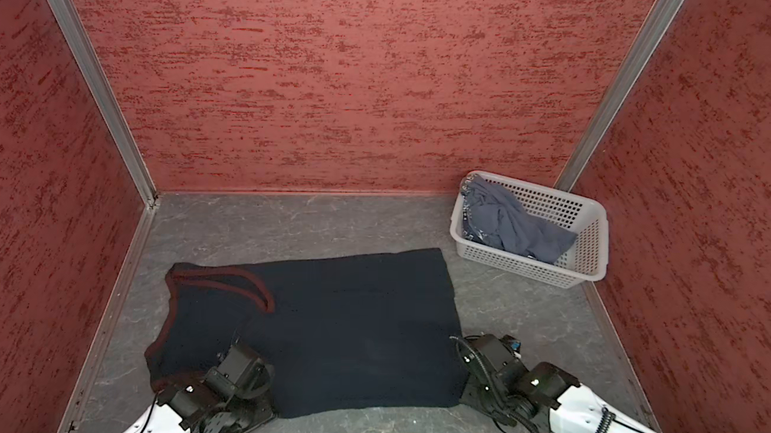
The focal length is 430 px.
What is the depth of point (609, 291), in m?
1.057
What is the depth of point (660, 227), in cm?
89.3
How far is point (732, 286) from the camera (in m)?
0.730
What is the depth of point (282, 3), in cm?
85.6
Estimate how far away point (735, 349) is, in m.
0.719
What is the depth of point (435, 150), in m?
1.153
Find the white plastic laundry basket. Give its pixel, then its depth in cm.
(508, 226), 104.5 cm
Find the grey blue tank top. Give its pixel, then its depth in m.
(489, 215), 1.038 m
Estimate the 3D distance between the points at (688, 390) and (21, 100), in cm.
135.7
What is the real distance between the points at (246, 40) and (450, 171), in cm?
63.9
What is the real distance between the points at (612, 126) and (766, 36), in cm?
38.3
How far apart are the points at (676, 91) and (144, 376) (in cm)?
122.7
